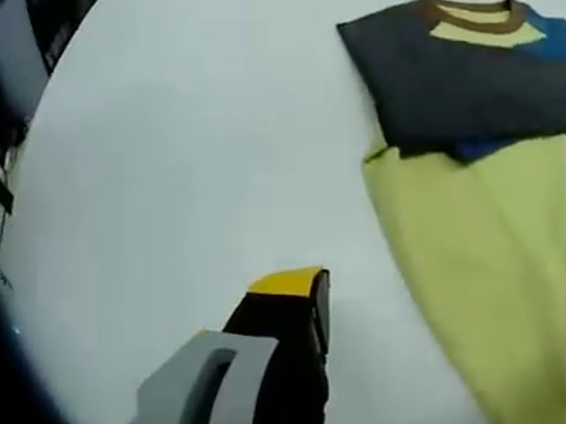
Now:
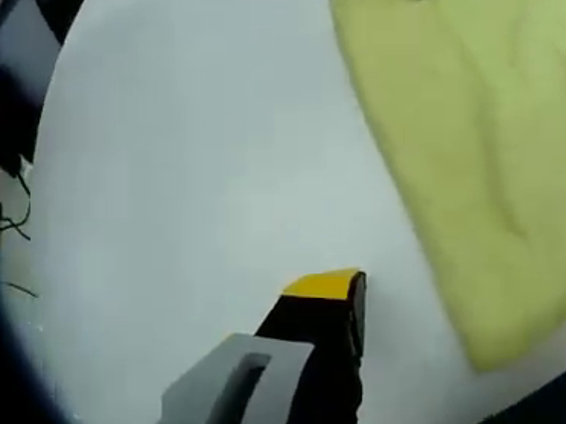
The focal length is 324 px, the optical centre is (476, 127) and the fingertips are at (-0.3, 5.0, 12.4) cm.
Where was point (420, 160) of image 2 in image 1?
[486, 360]
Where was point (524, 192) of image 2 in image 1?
out of view
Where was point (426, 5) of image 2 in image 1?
[469, 176]
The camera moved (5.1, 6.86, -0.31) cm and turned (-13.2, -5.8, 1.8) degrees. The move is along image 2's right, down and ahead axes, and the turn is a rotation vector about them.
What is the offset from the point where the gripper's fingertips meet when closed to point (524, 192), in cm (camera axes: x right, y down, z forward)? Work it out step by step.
In image 1: out of view, so can't triangulate
Depth by eye: about 15.9 cm
Right of the camera = (x - centre x) * depth / focal length = (524 - 476) * 15.9 / 324 = 2.4 cm
Down from the camera = (y - centre y) * depth / focal length = (192 - 127) * 15.9 / 324 = 3.2 cm
From the fingertips = (right, down, depth) - fingertips = (2.4, 3.2, 15.9) - (-0.3, 5.0, 12.4) = (2.7, -1.8, 3.5) cm
Between the fingers? no
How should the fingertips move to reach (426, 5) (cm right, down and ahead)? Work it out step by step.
In image 1: (469, 176)
Lens distortion: too large to triangulate
Depth by eye: about 21.0 cm
Right of the camera: about -3.4 cm
Down from the camera: about -8.4 cm
From the fingertips = (right, down, depth) - fingertips = (-3.4, -8.4, 21.0) - (-0.3, 5.0, 12.4) = (-3.1, -13.4, 8.6) cm
Between the fingers? no
